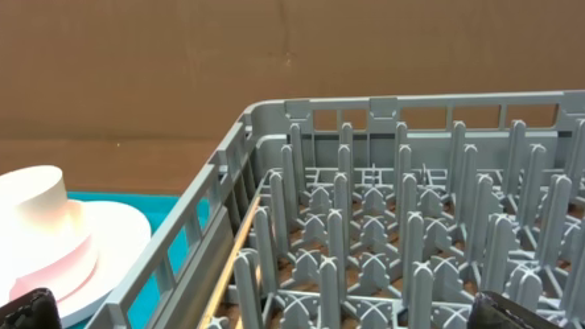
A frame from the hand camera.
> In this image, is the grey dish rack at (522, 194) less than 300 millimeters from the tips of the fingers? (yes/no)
No
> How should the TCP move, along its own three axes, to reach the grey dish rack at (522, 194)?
Right by 232 millimeters, down by 120 millimeters, forward by 263 millimeters
